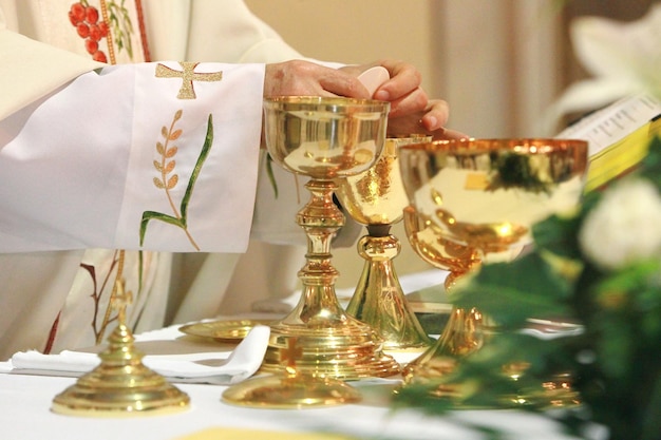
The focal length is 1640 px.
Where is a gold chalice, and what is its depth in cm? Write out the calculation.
Position in the image: (325, 160)
Edge pixels: (321, 97), (327, 376)
Size in pixels = sqrt((327 - 321)**2 + (376 - 97)**2) = 279 px
Physical size ~ 22.9 cm
Distance = focal length * physical size / size in pixels = 1640 * 22.9 / 279 = 134.6 cm
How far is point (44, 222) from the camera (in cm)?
166.9
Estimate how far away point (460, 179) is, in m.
1.117
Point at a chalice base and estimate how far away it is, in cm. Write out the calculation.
Position in the image: (329, 349)
Edge pixels: (269, 342), (396, 361)
Size in pixels = sqrt((396 - 269)**2 + (361 - 342)**2) = 128 px
Physical size ~ 10.6 cm
Distance = focal length * physical size / size in pixels = 1640 * 10.6 / 128 = 135.8 cm
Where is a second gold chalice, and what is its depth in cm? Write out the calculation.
Position in the image: (480, 218)
Edge pixels: (409, 381), (516, 140)
Size in pixels = sqrt((516 - 409)**2 + (381 - 140)**2) = 264 px
Physical size ~ 18.2 cm
Distance = focal length * physical size / size in pixels = 1640 * 18.2 / 264 = 113.1 cm
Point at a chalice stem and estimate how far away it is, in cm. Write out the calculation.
Position in the image: (319, 253)
Edge pixels: (317, 316), (321, 180)
Size in pixels = sqrt((321 - 317)**2 + (316 - 180)**2) = 136 px
Physical size ~ 11.4 cm
Distance = focal length * physical size / size in pixels = 1640 * 11.4 / 136 = 137.5 cm
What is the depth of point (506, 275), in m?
0.938
